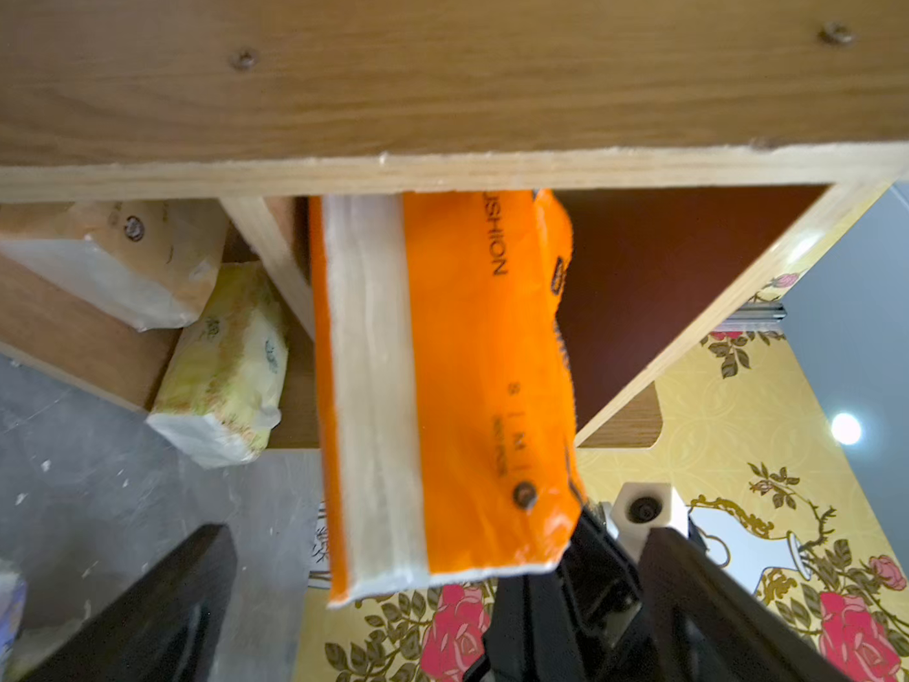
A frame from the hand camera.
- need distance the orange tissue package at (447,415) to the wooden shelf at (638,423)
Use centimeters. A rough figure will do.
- 31 cm
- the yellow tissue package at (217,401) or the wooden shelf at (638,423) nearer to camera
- Looks like the yellow tissue package.
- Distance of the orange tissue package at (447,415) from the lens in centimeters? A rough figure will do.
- I'd estimate 11 cm.
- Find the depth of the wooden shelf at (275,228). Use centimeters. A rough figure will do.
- Maybe 12 cm.
